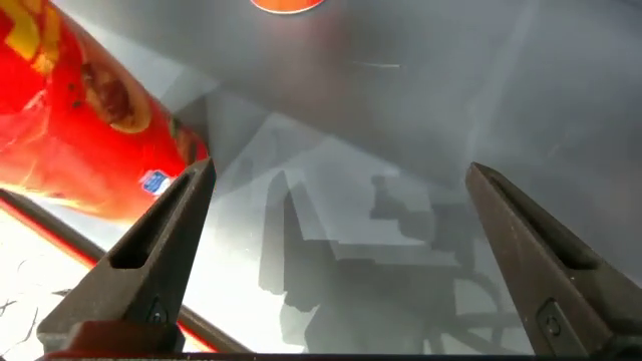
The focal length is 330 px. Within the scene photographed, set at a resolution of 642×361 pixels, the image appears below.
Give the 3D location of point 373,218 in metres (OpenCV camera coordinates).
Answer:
(0.028, 0.021, 0.177)

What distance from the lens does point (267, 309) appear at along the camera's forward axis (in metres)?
0.16

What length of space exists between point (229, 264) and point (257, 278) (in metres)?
0.02

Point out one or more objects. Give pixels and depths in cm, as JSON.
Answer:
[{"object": "can", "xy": [90, 130], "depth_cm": 11.3}]

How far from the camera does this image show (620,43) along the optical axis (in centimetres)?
19.5

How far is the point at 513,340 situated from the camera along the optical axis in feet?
0.49

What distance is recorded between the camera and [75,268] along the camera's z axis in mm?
183

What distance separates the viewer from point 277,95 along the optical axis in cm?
21.2

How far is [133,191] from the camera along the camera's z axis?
146mm

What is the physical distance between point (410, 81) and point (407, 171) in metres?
0.06

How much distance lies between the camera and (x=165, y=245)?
0.08 meters

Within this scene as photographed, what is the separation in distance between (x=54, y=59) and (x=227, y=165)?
106 millimetres

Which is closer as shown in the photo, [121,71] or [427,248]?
[121,71]

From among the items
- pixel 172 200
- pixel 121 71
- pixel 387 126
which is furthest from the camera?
pixel 387 126

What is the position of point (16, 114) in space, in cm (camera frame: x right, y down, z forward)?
(-8.4, -1.8, 9.0)

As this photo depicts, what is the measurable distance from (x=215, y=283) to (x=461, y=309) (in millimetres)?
123

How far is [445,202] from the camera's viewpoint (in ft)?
0.58

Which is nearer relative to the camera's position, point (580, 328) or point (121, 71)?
point (580, 328)
